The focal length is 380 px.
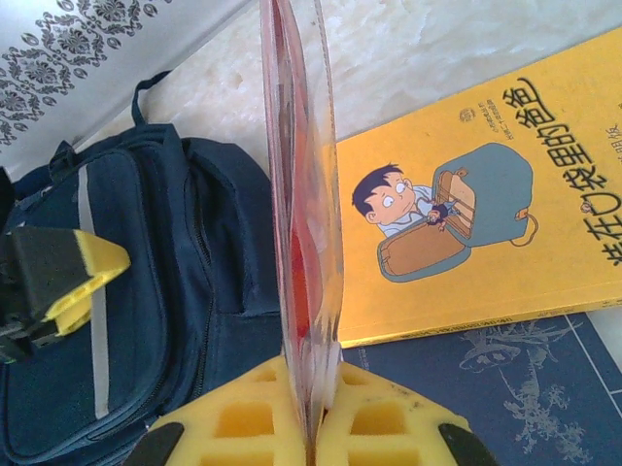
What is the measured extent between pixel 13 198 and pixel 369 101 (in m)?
0.288

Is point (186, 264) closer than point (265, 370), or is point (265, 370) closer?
point (265, 370)

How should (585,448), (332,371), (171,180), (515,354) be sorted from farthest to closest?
(171,180)
(515,354)
(585,448)
(332,371)

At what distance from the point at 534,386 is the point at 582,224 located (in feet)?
0.276

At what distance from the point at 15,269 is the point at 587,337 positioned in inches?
12.29

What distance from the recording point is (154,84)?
0.451m

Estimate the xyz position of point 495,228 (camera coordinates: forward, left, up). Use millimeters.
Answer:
(210, -102, 5)

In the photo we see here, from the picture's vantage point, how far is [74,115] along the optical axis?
497mm

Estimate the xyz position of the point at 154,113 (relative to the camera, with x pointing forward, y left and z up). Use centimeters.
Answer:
(43.3, 17.9, 14.2)

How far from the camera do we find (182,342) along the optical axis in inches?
9.62

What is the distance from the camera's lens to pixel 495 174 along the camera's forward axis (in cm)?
22.1

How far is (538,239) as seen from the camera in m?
0.198

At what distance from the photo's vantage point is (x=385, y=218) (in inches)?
9.66

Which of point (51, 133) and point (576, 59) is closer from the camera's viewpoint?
point (576, 59)

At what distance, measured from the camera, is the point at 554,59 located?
222 mm

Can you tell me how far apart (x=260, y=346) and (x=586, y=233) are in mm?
190

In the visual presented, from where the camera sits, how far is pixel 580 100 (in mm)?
209

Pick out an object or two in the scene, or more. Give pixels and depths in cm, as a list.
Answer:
- thin red packet [301, 243]: 7.2 cm
- dark blue book [505, 378]: 19.0 cm
